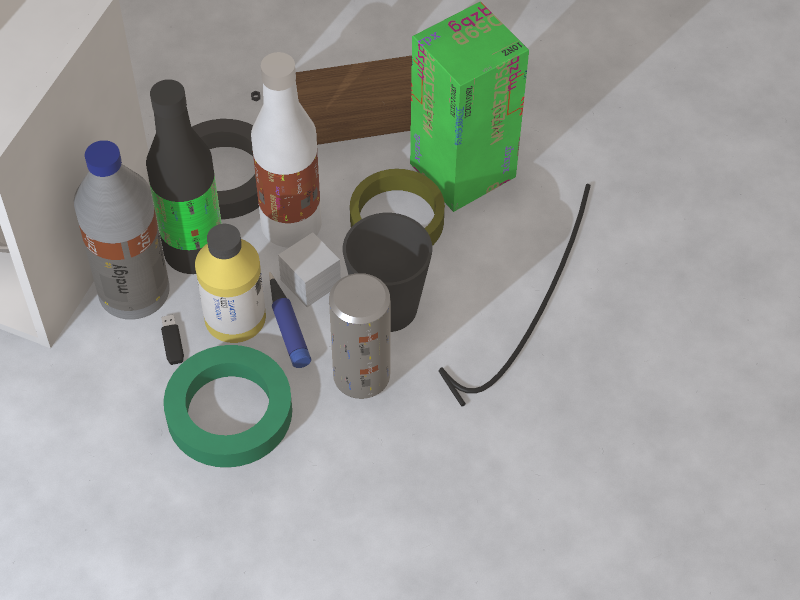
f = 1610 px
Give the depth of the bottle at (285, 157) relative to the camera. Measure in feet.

4.8 ft

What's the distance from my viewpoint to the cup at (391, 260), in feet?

5.0 ft

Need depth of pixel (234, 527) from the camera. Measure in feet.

4.6 ft

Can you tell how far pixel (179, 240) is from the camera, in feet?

5.0 ft

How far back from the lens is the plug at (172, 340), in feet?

5.0 ft

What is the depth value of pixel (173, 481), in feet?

4.7 ft

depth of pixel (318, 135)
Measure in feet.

5.4 ft

